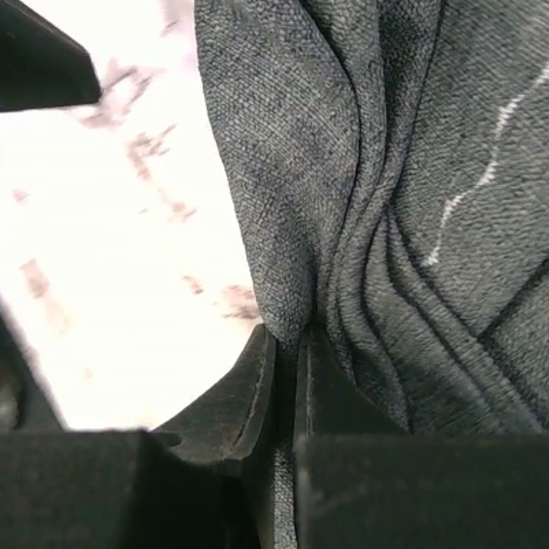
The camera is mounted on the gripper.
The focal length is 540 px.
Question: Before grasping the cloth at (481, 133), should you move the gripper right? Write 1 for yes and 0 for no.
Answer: 1

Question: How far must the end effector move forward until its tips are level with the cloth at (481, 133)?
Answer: Roughly 0.011 metres

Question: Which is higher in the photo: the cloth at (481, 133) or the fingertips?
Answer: The cloth at (481, 133)

